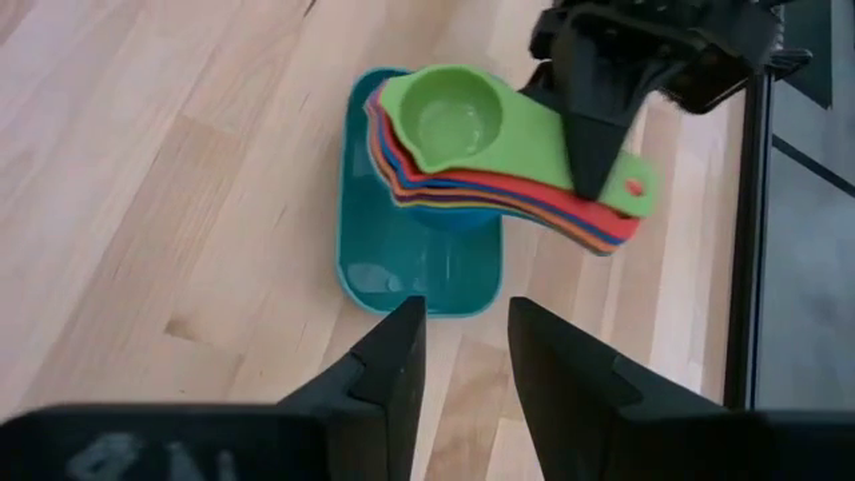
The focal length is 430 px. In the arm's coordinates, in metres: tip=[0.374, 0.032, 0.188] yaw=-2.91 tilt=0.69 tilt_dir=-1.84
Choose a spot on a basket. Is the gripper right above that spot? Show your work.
Basket: pixel (400, 267)
Spot straight below the gripper: (332, 329)
Offset right in the image ≈ 0.045 m
Offset up in the image ≈ 0.045 m
Image right, in the arm's axes = (cos(yaw), sin(yaw)) = (cos(-2.91), sin(-2.91)) = (-0.973, -0.230)
Image up, in the arm's axes = (-sin(yaw), cos(yaw)) = (0.230, -0.973)
Move = offset right × image right + offset up × image up = 0.045 × (-0.973, -0.230) + 0.045 × (0.230, -0.973) = (-0.033, -0.054) m
Target = tip + move = (0.374, 0.032) + (-0.033, -0.054) = (0.341, -0.022) m
Length of the move = √((-0.033)² + (-0.054)²) = 0.063 m
Lined up (within 0.02 m)? 0.063 ≥ 0.02, so no
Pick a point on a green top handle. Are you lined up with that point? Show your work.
Green top handle: pixel (628, 181)
Spot straight below the gripper: (332, 329)
Offset right in the image ≈ 0.105 m
Offset up in the image ≈ 0.066 m
Image right, in the arm's axes = (cos(yaw), sin(yaw)) = (cos(-2.91), sin(-2.91)) = (-0.973, -0.230)
Image up, in the arm's axes = (-sin(yaw), cos(yaw)) = (0.230, -0.973)
Move = offset right × image right + offset up × image up = 0.105 × (-0.973, -0.230) + 0.066 × (0.230, -0.973) = (-0.087, -0.088) m
Target = tip + move = (0.374, 0.032) + (-0.087, -0.088) = (0.287, -0.056) m
Length of the move = √((-0.087)² + (-0.088)²) = 0.124 m
Lined up (within 0.02 m)? 0.124 ≥ 0.02, so no
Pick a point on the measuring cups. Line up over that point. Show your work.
Measuring cups: pixel (454, 127)
Spot straight below the gripper: (332, 329)
Offset right in the image ≈ 0.031 m
Offset up in the image ≈ 0.093 m
Image right, in the arm's axes = (cos(yaw), sin(yaw)) = (cos(-2.91), sin(-2.91)) = (-0.973, -0.230)
Image up, in the arm's axes = (-sin(yaw), cos(yaw)) = (0.230, -0.973)
Move = offset right × image right + offset up × image up = 0.031 × (-0.973, -0.230) + 0.093 × (0.230, -0.973) = (-0.009, -0.098) m
Target = tip + move = (0.374, 0.032) + (-0.009, -0.098) = (0.365, -0.066) m
Length of the move = √((-0.009)² + (-0.098)²) = 0.098 m
Lined up to begin with (within 0.02 m)? 0.098 ≥ 0.02, so no
